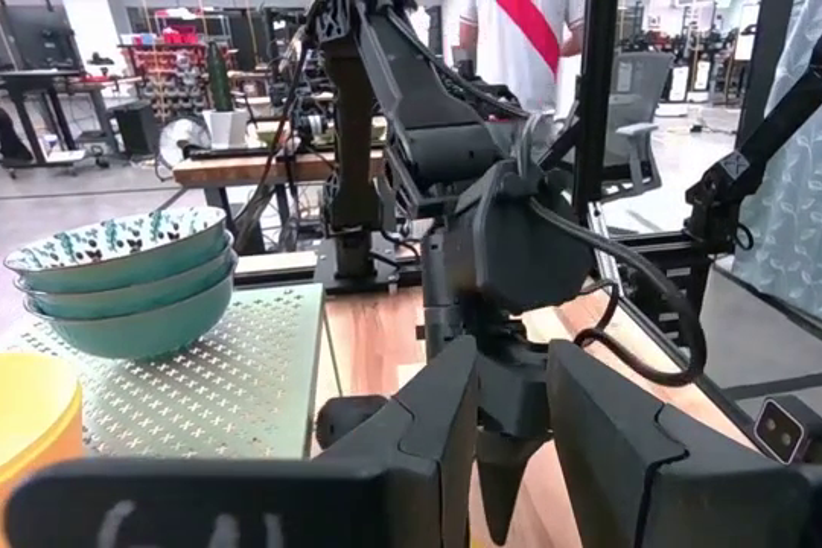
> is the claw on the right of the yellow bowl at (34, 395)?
yes
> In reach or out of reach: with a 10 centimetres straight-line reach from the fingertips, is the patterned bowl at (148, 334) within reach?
no
